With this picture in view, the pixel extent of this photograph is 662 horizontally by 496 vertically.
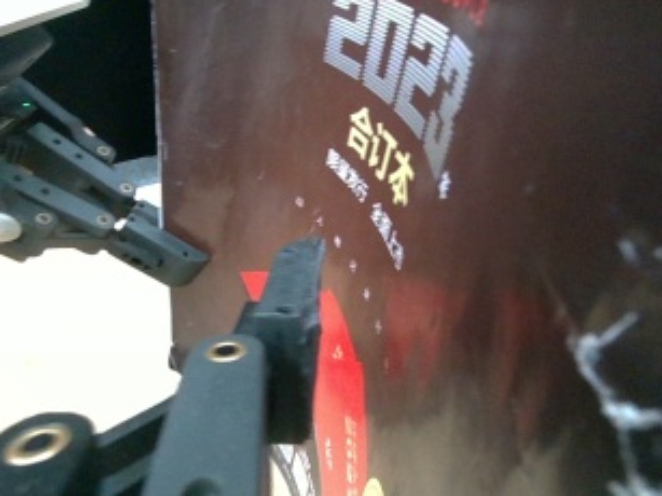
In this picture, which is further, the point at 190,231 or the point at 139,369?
the point at 139,369

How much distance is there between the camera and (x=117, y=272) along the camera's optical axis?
356 millimetres

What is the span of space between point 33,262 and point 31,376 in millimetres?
115

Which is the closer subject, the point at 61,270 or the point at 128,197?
the point at 128,197

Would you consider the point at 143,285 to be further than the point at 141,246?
Yes

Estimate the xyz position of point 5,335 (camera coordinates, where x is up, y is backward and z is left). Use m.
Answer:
(-0.057, -0.308, 0.211)

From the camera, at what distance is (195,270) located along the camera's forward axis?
0.214 metres

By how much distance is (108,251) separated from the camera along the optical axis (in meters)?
0.204

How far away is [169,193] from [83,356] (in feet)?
0.489

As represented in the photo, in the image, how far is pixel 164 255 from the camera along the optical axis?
20.8 centimetres

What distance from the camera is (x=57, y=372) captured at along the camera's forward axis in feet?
0.943

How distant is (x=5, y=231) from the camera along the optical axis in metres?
0.169

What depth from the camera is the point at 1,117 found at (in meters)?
0.190

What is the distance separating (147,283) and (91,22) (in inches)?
41.50

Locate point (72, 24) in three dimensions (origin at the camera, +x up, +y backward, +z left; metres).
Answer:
(0.523, -1.101, 0.605)

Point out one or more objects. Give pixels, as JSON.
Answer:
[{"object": "cover", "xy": [447, 203]}]

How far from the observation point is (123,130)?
1.345 meters
